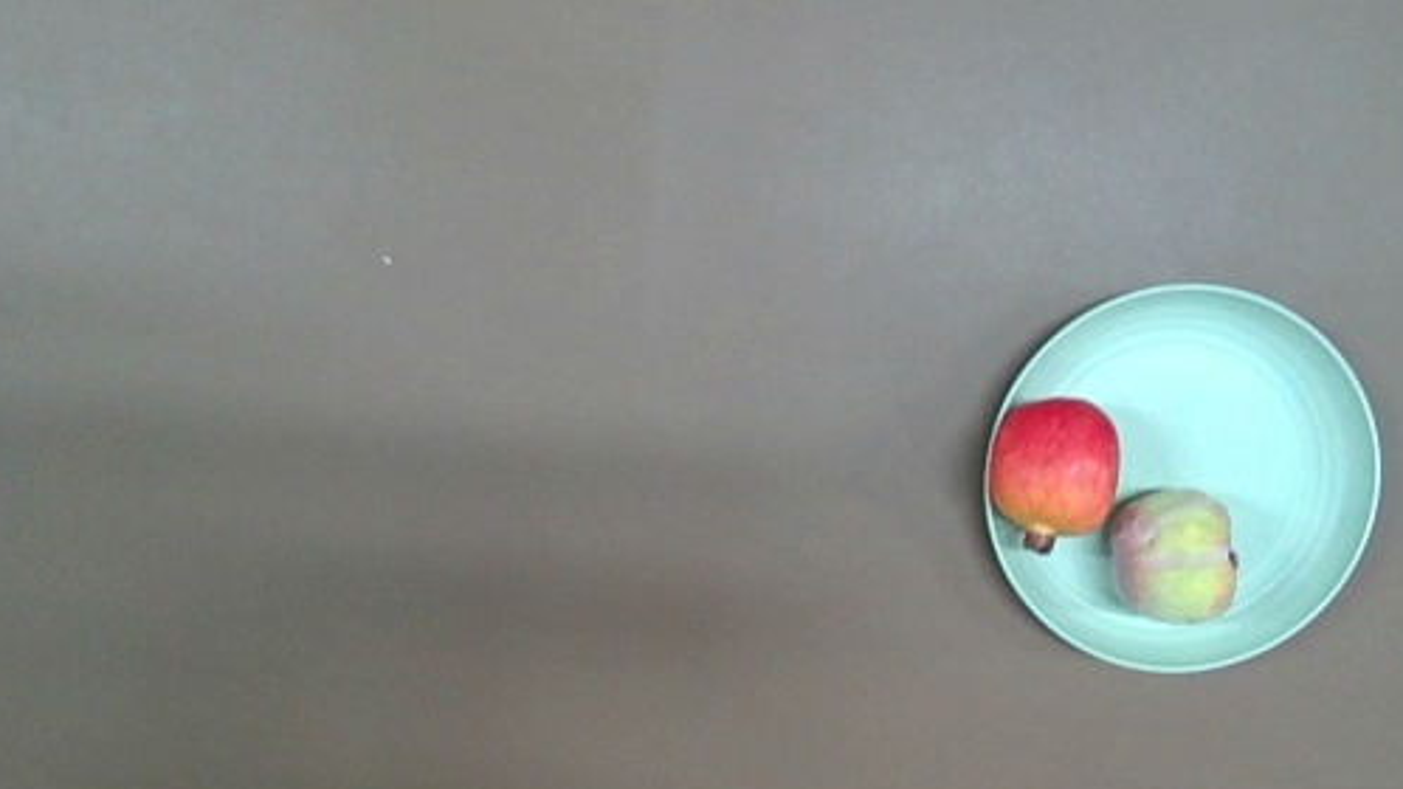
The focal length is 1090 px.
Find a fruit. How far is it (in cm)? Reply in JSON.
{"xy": [1055, 460], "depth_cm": 57.3}
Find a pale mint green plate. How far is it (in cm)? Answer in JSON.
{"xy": [1235, 404], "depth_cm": 63.3}
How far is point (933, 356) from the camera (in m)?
0.64
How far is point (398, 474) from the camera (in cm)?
66.3
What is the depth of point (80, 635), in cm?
68.8
